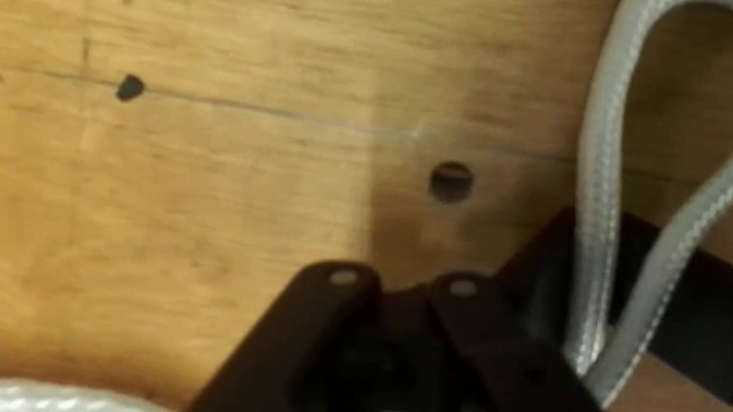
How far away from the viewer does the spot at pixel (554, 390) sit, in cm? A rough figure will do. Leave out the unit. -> 9
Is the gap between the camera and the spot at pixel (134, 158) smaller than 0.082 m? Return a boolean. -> False
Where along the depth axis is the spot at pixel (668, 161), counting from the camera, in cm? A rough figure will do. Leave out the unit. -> 16
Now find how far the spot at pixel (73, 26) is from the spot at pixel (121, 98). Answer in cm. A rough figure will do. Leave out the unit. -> 2
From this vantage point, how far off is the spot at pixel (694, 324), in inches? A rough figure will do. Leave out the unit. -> 5
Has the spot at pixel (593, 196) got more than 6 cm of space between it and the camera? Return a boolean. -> True
